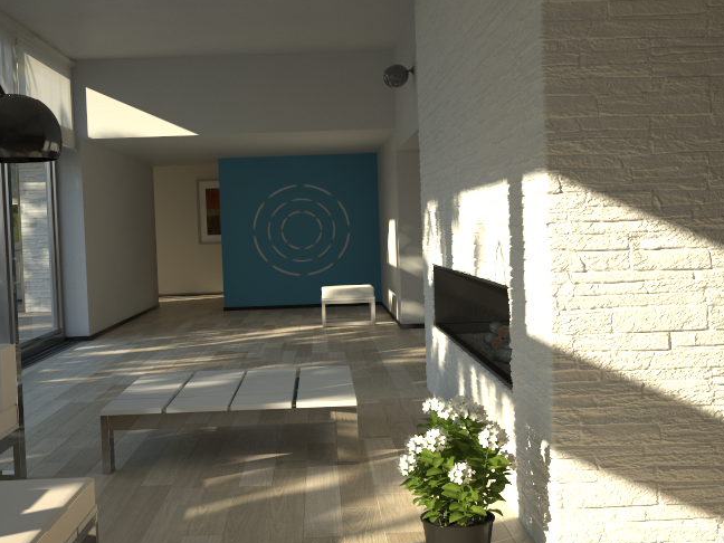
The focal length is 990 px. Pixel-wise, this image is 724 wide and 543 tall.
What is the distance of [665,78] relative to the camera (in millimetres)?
3157

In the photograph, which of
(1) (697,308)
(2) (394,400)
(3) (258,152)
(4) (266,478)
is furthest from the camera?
(3) (258,152)

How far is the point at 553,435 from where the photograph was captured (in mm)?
3191

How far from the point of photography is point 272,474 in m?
4.59

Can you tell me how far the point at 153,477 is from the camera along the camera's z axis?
4.59 meters

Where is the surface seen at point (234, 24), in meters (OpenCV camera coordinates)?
(-1.18, -2.29, 9.12)

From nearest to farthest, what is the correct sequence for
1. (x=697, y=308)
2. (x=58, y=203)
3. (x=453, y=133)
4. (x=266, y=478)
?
(x=697, y=308) → (x=266, y=478) → (x=453, y=133) → (x=58, y=203)

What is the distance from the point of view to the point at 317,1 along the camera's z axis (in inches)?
329

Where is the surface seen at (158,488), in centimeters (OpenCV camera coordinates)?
(-91, 97, 439)

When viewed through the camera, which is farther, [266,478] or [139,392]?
[139,392]

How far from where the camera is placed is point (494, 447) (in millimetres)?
3085

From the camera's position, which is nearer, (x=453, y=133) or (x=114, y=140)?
(x=453, y=133)

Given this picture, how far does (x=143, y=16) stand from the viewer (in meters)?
8.64

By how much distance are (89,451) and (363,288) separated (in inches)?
253

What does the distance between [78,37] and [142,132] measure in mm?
1499

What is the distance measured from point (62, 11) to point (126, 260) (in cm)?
515

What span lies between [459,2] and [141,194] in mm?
10201

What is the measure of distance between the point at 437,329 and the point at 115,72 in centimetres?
594

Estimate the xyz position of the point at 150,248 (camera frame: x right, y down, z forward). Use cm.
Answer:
(-320, -35, 1488)

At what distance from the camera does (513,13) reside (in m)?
3.53

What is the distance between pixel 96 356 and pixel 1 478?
4797 millimetres

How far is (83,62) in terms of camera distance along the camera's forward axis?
1064 cm

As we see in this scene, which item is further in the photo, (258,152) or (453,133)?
(258,152)
